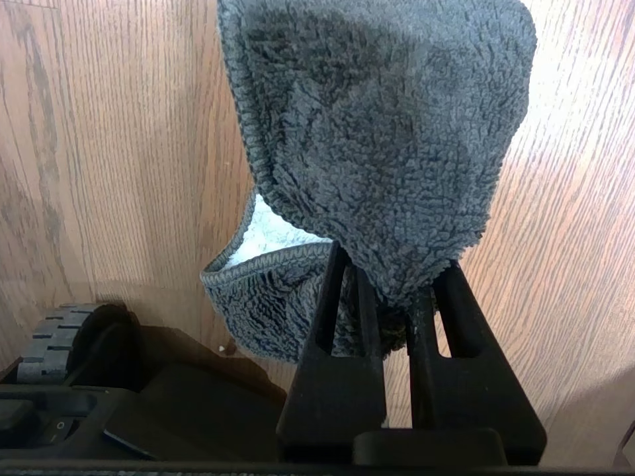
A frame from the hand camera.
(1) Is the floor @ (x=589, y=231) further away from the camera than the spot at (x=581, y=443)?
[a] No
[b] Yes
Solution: [a] No
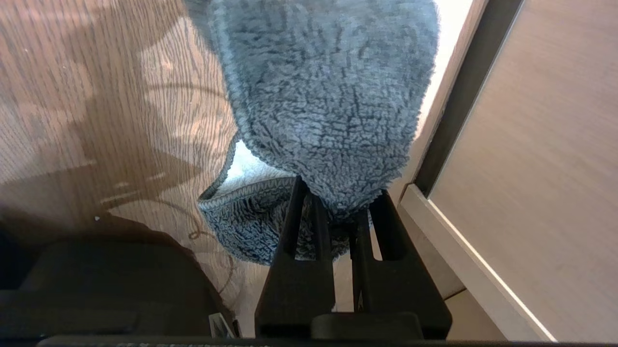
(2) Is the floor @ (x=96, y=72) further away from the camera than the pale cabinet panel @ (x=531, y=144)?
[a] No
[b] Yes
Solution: [a] No
